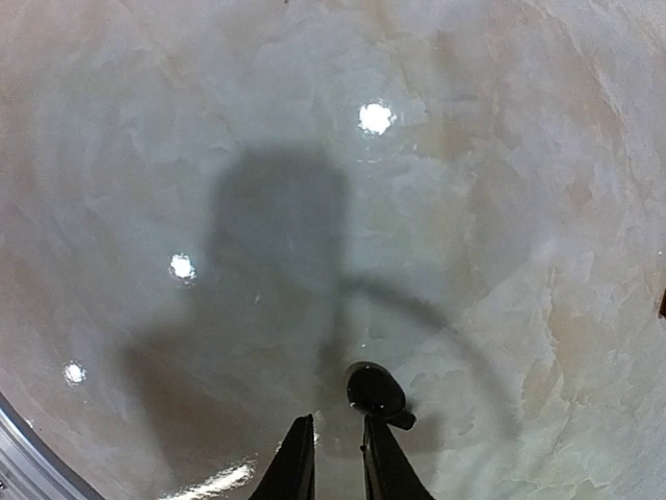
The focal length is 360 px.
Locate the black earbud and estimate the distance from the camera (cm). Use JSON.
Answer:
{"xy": [375, 389], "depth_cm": 10.6}

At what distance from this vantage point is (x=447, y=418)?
11.2 cm

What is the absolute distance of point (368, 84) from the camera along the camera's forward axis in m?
0.09

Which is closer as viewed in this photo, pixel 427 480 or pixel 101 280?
pixel 101 280

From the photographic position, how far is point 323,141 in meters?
0.09

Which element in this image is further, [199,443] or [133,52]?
[199,443]

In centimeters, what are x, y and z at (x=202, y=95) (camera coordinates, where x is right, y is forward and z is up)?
(-3.7, 8.8, 4.3)

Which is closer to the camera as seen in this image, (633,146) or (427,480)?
(633,146)

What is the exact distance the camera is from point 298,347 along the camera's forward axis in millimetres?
104

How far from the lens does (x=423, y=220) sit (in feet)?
0.32

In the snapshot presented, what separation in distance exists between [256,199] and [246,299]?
1.15 inches

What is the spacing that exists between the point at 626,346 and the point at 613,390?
0.86 inches

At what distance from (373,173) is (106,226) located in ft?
0.27

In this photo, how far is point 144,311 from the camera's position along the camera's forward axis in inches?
3.99

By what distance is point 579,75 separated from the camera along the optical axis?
8.7 centimetres

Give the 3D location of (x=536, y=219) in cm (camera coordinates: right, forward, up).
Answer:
(6.2, 9.7, 0.9)

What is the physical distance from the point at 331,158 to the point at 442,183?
0.03 m

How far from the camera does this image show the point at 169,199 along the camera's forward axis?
9.4cm
